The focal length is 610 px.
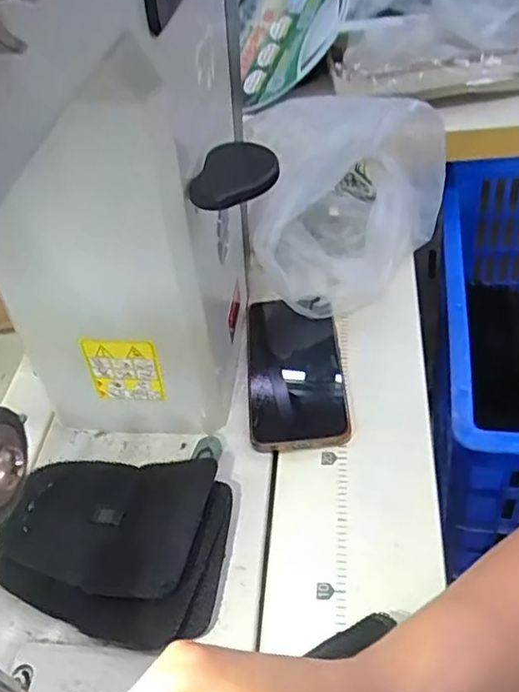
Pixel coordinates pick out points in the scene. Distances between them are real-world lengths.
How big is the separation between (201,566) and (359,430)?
15.6cm

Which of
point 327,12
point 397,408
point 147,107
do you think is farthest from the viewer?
point 327,12

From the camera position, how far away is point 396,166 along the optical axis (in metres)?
0.59

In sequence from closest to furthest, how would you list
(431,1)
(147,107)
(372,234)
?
(147,107), (372,234), (431,1)

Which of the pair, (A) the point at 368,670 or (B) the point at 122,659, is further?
(B) the point at 122,659

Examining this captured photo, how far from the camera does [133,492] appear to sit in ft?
1.39

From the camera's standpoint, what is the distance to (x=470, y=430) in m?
0.49

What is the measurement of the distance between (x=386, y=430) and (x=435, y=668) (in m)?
0.25

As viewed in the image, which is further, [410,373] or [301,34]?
[301,34]

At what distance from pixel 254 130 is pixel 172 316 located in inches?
8.71

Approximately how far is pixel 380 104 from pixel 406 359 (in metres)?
0.25

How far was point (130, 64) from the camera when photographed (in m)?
0.26

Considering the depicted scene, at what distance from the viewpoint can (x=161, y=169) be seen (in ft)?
1.02

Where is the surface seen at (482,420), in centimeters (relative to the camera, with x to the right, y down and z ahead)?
(32.6, 10.8, 87.6)

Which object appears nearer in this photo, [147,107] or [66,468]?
[147,107]

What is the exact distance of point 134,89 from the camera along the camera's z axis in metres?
0.27

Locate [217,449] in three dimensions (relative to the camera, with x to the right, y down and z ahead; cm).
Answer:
(-3.2, 7.7, 45.1)

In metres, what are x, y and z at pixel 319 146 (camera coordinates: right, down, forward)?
(0.052, -0.172, 0.536)

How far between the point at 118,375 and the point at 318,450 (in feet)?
0.50

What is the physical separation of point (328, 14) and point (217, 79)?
0.42 metres

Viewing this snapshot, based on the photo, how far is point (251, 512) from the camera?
1.378 ft

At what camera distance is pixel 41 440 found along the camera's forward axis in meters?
0.47

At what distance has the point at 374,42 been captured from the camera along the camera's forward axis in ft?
2.19
